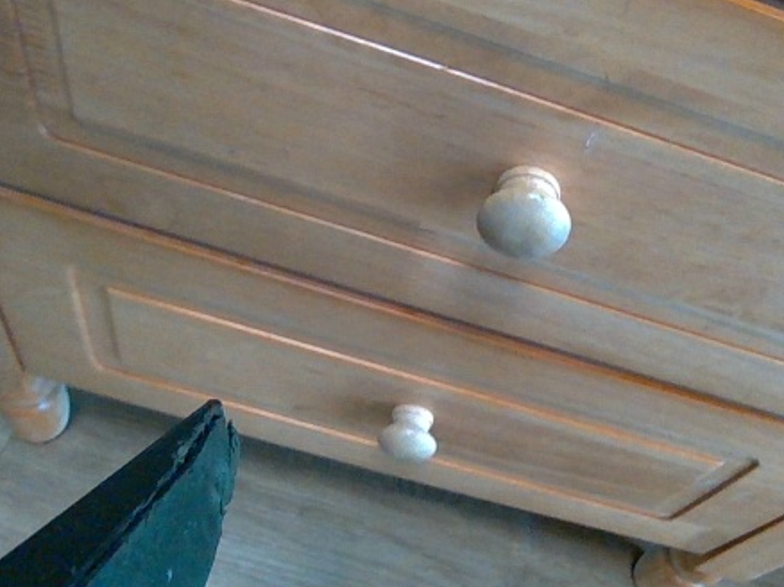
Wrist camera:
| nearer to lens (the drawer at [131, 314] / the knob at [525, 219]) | knob |
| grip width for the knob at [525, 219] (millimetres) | 24 |
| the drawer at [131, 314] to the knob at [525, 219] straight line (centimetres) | 18.4 |
